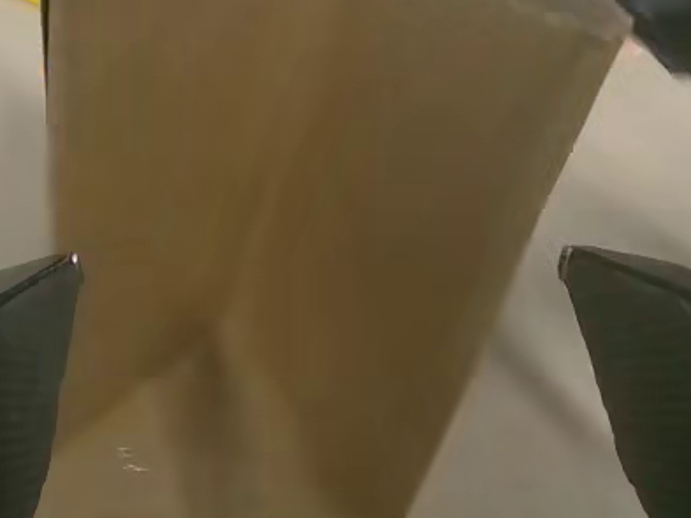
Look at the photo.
- distance camera to the spot at pixel (x=380, y=513) (inches): 6.6
- the spot at pixel (x=676, y=474) distance to camera (inches): 3.2
- distance camera to the spot at pixel (x=185, y=92) (inches): 4.7
- sensor-to-spot at pixel (x=71, y=20) distance (inches): 4.1
- the spot at pixel (x=189, y=48) range from camera (inches): 4.5
- estimated depth of the spot at pixel (x=512, y=55) (inches): 4.4
